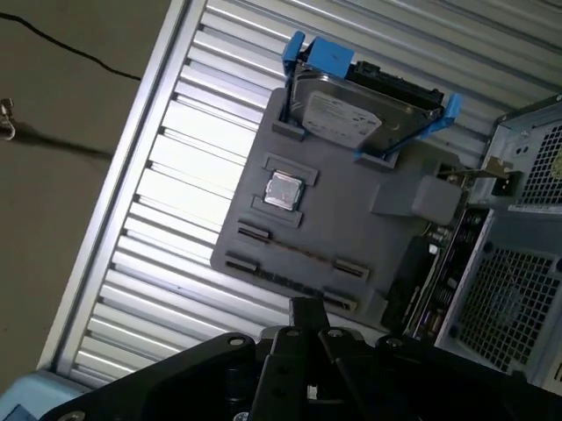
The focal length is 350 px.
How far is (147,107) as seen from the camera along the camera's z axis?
37.2 cm

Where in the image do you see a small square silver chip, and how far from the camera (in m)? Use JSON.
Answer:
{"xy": [283, 189], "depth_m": 0.358}

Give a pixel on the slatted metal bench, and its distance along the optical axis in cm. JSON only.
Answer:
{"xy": [175, 174], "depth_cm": 37.7}

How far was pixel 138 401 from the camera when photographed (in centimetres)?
7.7

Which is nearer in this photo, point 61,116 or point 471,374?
point 471,374

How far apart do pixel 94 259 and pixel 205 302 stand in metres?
0.13

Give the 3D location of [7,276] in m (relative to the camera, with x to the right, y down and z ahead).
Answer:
(-0.931, 0.211, 1.165)

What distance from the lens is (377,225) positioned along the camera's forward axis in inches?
14.62

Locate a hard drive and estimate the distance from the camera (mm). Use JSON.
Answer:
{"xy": [351, 110], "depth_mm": 257}

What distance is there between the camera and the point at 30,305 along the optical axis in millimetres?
1170

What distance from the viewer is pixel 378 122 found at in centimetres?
26.2

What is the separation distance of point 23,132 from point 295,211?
1.20 metres

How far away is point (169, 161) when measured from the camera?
0.37 metres

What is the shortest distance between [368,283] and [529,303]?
6.04 inches

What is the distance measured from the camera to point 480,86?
0.38 metres

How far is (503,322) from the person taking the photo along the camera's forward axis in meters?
0.26

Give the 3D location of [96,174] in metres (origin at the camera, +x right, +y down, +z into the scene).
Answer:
(-0.615, -0.132, 1.143)

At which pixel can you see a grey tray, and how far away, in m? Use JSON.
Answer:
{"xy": [351, 228], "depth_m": 0.371}

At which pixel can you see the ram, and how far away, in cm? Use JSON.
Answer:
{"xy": [290, 284], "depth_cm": 37.1}

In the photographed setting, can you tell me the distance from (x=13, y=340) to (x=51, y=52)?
3.223 ft

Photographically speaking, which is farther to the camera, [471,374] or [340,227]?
[340,227]

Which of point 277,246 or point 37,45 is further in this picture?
point 37,45

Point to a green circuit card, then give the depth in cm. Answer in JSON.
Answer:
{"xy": [439, 263], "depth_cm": 30.0}
